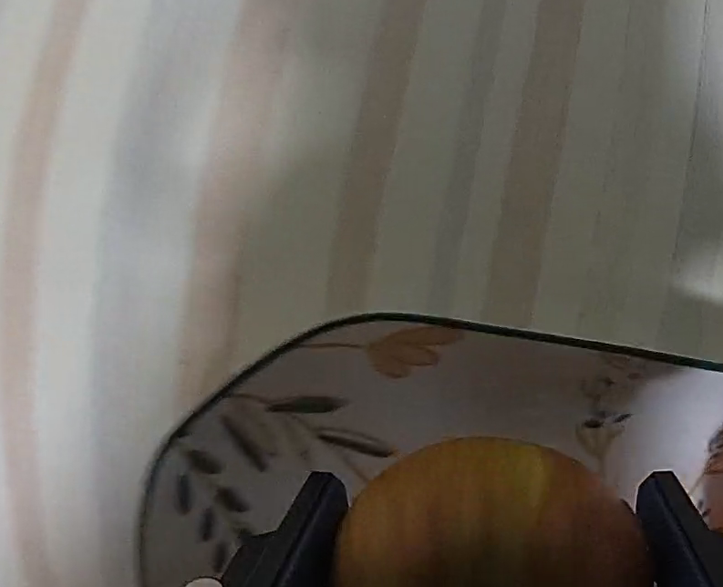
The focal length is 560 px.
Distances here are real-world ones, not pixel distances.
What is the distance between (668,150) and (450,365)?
96 millimetres

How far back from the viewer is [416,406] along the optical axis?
0.463 feet

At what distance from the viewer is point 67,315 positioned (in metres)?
0.146

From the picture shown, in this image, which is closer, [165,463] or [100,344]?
[165,463]

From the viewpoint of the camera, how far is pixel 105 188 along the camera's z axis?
14.3 cm

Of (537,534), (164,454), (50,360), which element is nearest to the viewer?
(537,534)

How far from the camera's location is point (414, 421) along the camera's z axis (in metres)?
0.144

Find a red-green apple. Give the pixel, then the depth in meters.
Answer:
[489, 585], 0.077 meters

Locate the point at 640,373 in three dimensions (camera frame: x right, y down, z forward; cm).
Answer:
(7.2, 2.1, 13.1)

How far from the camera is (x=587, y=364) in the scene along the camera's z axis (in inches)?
5.09

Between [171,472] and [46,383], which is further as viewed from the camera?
[46,383]

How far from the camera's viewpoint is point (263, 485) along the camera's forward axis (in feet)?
0.466

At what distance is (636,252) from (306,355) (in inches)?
3.97

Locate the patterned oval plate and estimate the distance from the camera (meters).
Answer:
(266, 435), 0.136 meters

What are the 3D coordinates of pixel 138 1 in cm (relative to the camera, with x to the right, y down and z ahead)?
(-6.8, -8.3, 13.7)

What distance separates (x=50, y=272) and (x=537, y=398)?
14.1cm

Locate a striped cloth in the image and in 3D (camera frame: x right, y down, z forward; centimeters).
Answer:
[29, 170], at (-9.9, -3.6, 14.1)

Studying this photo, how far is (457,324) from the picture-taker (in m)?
0.125

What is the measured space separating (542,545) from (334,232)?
95mm

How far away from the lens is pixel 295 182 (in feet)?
0.477
